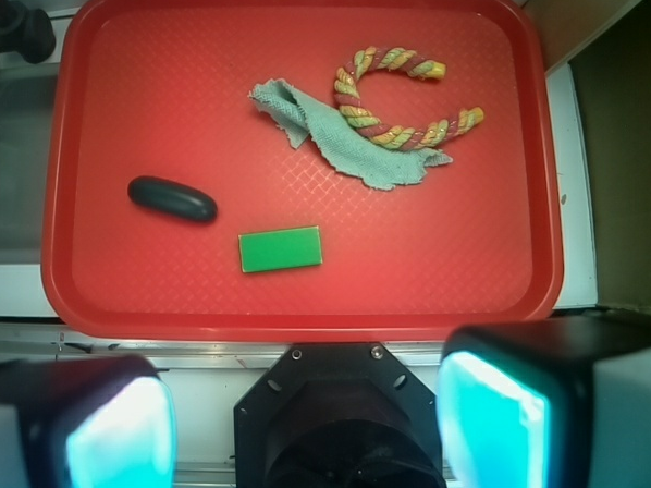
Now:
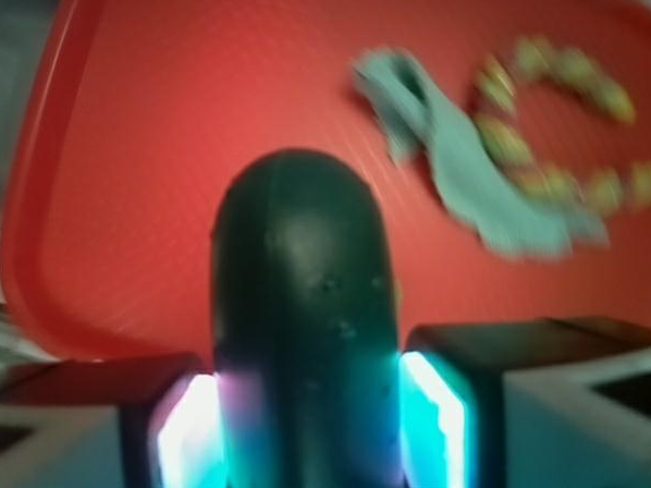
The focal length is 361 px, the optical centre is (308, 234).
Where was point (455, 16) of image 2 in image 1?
[311, 47]
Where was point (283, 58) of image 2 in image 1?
[208, 102]
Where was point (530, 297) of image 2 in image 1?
[411, 212]
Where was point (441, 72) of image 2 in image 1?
[310, 84]
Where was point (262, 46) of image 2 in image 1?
[193, 98]
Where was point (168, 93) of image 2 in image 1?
[138, 142]
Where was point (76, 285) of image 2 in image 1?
[102, 285]
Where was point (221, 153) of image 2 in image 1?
[182, 171]
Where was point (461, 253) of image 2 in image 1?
[354, 194]
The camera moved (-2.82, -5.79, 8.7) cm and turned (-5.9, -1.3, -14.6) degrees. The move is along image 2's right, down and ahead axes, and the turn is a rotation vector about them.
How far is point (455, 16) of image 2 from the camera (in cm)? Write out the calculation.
Match in image 1: (311, 47)
Lens distortion: too large to triangulate
Depth ≈ 18.6 cm
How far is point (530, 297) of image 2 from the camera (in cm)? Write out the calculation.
Match in image 1: (411, 212)
Lens distortion: too large to triangulate
Depth ≈ 18.8 cm
